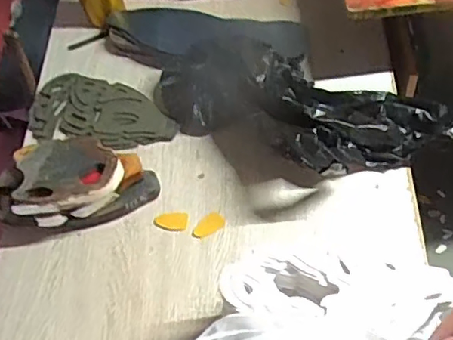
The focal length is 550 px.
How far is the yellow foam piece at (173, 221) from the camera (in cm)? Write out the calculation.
Opposite edges: (153, 221), (188, 221)
True size ≈ 4.9 cm
Size in the image = 188 - 153 = 35 px
Distance = focal length * true size / size in the image = 550 * 4.9 / 35 = 77.0 cm
